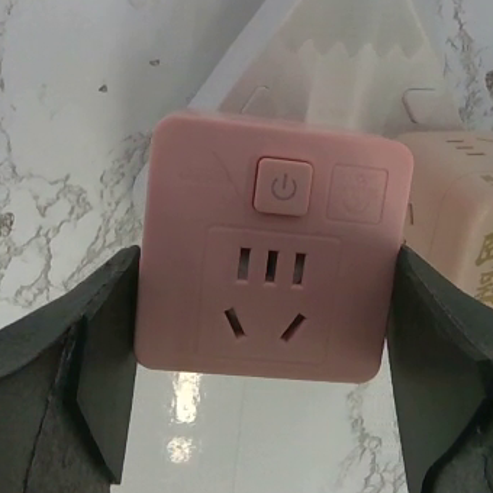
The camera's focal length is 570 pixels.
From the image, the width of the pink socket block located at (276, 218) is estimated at 6 centimetres.
